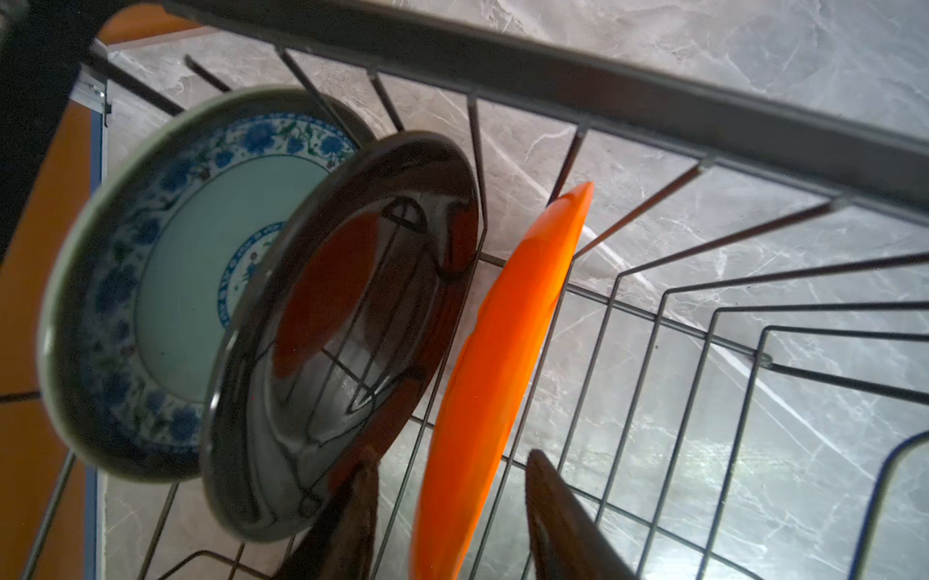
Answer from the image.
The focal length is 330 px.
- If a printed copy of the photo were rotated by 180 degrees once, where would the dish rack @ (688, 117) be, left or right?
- left
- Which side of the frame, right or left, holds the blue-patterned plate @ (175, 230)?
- left
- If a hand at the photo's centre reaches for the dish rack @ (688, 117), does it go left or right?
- right
